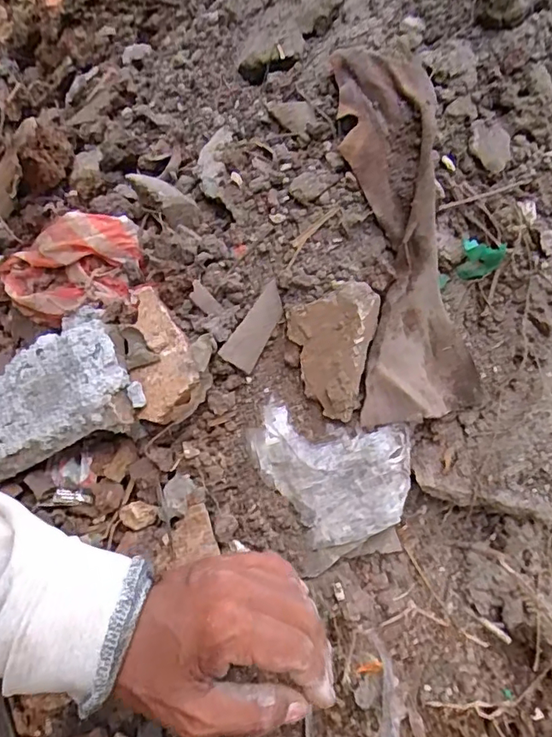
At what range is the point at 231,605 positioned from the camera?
0.26 meters

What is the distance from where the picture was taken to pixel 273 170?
0.39 m

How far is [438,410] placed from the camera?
1.187 feet

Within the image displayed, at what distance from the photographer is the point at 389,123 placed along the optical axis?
1.204 ft

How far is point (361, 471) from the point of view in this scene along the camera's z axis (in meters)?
0.36

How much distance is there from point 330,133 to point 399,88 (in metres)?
0.06

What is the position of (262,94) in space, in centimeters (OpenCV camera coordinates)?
(-1.1, -22.8, 43.1)

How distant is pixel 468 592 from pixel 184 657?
0.847 ft

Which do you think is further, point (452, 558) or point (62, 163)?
point (62, 163)

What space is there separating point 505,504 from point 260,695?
8.17 inches

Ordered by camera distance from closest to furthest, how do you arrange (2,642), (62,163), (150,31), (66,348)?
1. (2,642)
2. (66,348)
3. (62,163)
4. (150,31)

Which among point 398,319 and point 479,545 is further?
point 479,545

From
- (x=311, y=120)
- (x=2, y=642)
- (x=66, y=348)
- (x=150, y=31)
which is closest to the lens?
(x=2, y=642)

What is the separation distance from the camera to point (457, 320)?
1.259ft

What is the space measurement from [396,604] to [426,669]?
0.06 metres

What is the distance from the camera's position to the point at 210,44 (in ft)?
1.54

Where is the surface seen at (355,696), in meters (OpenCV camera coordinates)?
(0.056, 0.233, 0.376)

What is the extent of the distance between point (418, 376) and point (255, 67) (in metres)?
0.29

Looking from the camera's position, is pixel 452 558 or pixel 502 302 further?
pixel 452 558

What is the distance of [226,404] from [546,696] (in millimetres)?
363

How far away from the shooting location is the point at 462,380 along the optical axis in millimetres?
372

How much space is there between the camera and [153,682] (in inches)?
10.22

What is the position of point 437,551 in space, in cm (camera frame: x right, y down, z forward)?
(12.9, 14.7, 42.5)
